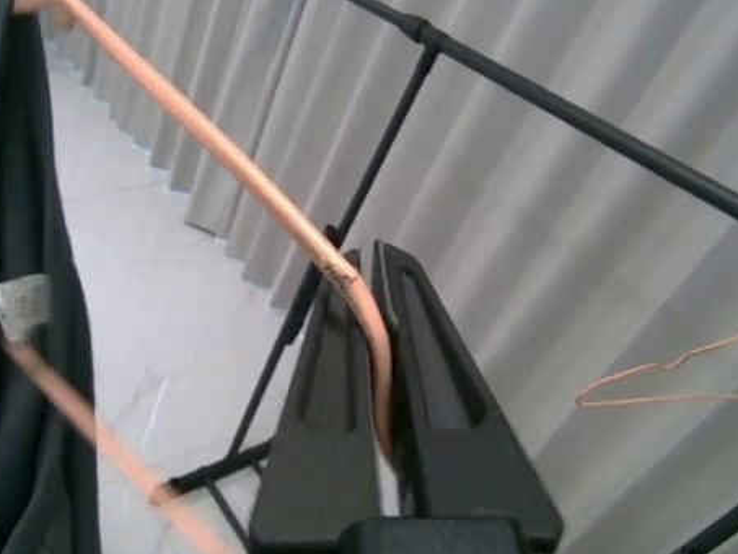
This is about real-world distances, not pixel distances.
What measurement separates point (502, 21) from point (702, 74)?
466mm

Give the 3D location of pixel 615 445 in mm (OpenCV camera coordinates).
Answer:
(574, 397, 1287)

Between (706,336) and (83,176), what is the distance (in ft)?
7.228

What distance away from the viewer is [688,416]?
3.845 ft

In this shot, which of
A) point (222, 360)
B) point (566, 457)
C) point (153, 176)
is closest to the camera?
point (566, 457)

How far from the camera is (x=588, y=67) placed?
1.215 m

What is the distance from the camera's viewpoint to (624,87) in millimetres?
1178

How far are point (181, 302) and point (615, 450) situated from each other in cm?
134.9

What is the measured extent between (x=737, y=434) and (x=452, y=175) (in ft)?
2.831

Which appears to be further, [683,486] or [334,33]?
[334,33]

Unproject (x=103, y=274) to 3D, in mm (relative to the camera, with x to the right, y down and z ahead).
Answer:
(-902, -10, 1698)

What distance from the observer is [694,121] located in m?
1.110

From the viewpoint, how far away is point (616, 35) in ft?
3.844

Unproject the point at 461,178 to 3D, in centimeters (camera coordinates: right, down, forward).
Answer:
(24.3, -26.9, 145.1)

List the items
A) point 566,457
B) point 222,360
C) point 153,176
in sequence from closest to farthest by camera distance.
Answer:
1. point 566,457
2. point 222,360
3. point 153,176

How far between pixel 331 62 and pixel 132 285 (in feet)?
3.234

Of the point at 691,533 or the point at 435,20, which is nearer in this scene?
the point at 691,533

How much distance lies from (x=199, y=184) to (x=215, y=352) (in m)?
0.810

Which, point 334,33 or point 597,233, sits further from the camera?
point 334,33

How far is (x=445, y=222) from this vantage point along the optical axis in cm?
150.7

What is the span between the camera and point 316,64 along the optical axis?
1712mm

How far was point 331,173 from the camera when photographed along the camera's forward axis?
1737 millimetres

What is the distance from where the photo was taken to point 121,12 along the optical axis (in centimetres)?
238.0
